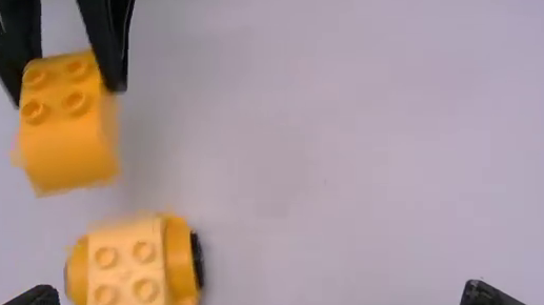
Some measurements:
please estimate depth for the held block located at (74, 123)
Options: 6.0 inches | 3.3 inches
6.0 inches
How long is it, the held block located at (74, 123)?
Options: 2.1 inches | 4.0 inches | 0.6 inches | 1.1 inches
2.1 inches
